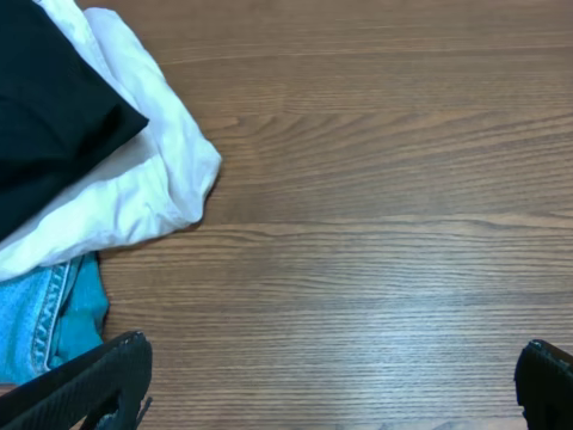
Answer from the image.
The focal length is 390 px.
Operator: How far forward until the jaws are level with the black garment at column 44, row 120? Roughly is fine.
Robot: 18 centimetres
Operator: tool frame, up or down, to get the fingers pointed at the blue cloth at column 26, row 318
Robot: Down
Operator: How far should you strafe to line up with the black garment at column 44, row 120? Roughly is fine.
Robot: Left 19 centimetres
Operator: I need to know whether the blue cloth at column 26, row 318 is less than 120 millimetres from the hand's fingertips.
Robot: No
